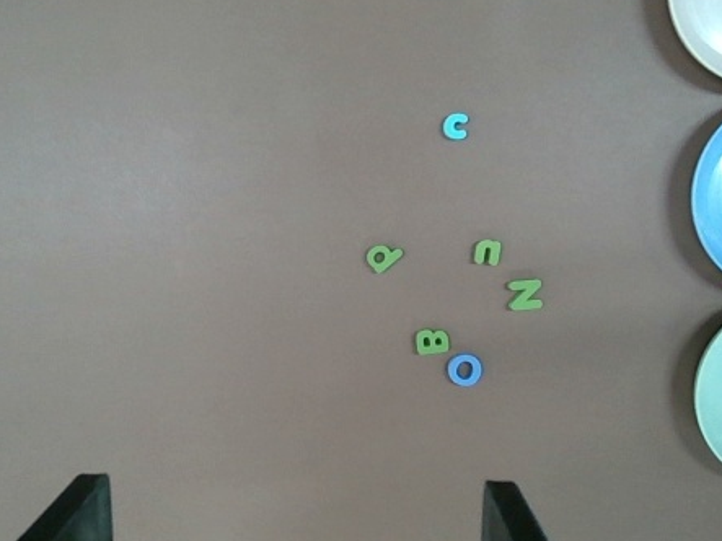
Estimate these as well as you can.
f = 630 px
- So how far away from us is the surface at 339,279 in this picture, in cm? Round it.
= 63
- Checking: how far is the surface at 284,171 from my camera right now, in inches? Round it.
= 24
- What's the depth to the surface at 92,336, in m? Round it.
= 0.62
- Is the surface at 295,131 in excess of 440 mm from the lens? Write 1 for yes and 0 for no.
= 1
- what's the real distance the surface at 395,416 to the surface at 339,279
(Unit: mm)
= 152
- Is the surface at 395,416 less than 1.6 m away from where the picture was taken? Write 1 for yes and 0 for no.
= 1
